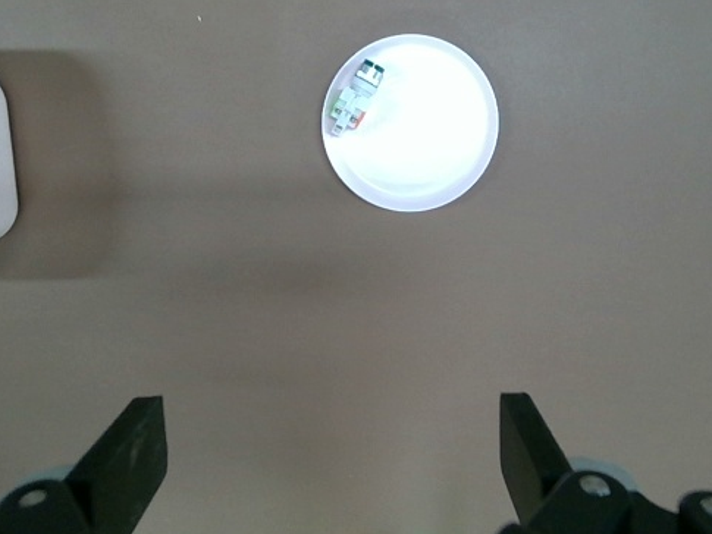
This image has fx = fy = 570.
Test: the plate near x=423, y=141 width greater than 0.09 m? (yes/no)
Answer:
yes
